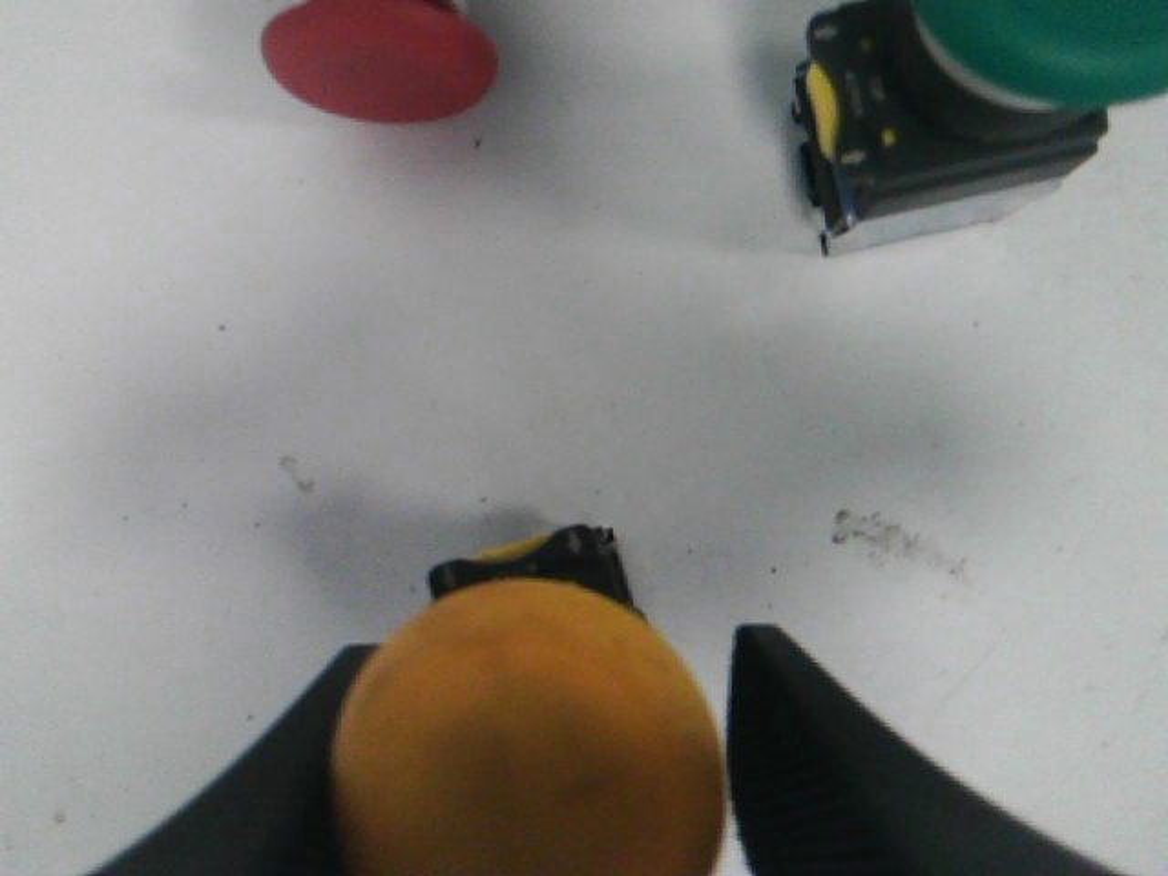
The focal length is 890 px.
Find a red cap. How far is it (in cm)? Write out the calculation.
Position in the image: (362, 59)
Edges: (265, 61), (497, 61)
Span in pixels = 497 - 265 = 232 px
Actual span ≈ 3.6 cm
Depth = focal length * actual span / span in pixels = 890 * 3.6 / 232 = 13.8 cm
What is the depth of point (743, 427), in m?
0.159
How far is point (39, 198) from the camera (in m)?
0.161
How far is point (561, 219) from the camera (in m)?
0.157
